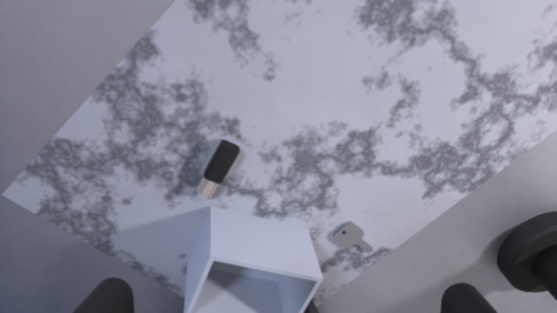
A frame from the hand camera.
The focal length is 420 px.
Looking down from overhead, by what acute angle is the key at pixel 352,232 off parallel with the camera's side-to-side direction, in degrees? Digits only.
43
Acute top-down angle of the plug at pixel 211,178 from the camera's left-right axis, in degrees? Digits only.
60
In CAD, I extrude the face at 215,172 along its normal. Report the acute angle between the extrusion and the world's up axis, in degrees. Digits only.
1
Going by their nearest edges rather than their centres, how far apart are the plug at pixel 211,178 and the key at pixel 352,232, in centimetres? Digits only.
12
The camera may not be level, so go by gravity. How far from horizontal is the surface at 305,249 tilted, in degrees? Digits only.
90
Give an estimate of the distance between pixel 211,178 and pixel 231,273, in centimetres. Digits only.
11
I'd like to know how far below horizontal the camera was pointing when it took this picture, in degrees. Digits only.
59
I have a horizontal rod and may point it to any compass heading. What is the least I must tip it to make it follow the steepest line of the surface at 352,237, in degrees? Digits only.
1
